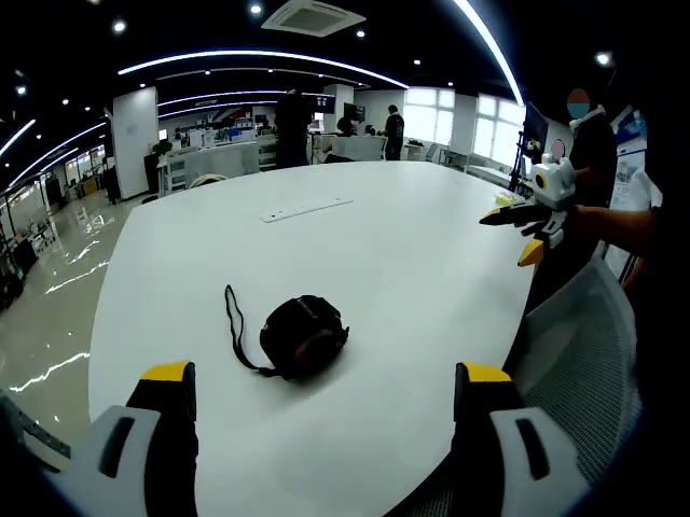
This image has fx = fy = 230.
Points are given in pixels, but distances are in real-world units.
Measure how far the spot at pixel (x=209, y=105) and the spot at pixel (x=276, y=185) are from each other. about 265.9 in
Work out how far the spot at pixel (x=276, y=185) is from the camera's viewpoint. about 34.0 in
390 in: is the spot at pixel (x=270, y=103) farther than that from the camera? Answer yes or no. no
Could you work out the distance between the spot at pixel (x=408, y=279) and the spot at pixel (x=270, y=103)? about 295.5 in
